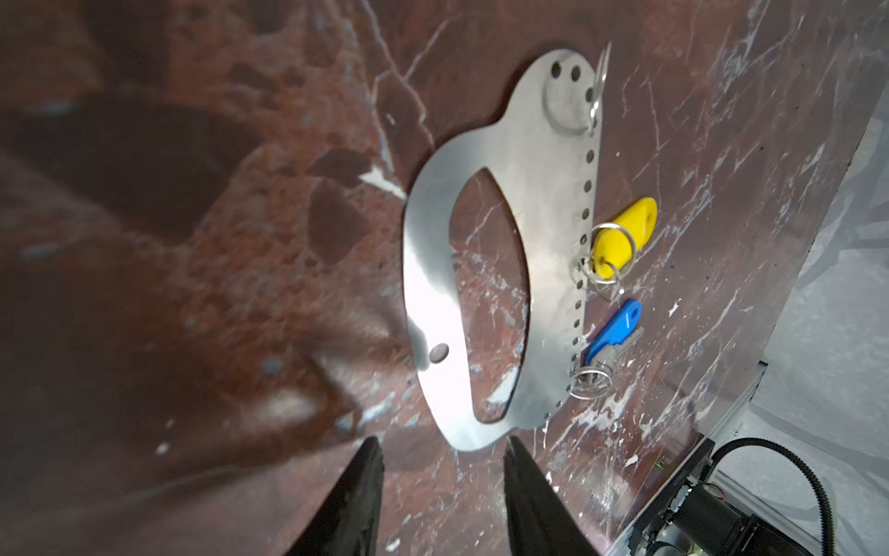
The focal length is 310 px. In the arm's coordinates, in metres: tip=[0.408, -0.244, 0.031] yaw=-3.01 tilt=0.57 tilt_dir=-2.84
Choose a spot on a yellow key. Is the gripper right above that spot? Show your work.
Yellow key: pixel (637, 218)
Where the gripper would land: (410, 413)
Gap right in the picture ≈ 0.119 m
Gap up in the picture ≈ 0.052 m
Picture right, in the arm's axes = (cos(yaw), sin(yaw)) = (cos(-3.01), sin(-3.01)) = (-0.991, -0.131)
Picture up, in the arm's axes = (-sin(yaw), cos(yaw)) = (0.131, -0.991)
Move = gap right × picture right + gap up × picture up = 0.119 × (-0.991, -0.131) + 0.052 × (0.131, -0.991) = (-0.111, -0.067) m
Target = tip + move = (0.408, -0.244) + (-0.111, -0.067) = (0.297, -0.311) m
Distance to move = √((-0.111)² + (-0.067)²) = 0.130 m
Lined up (within 0.02 m)? 0.130 ≥ 0.02, so no
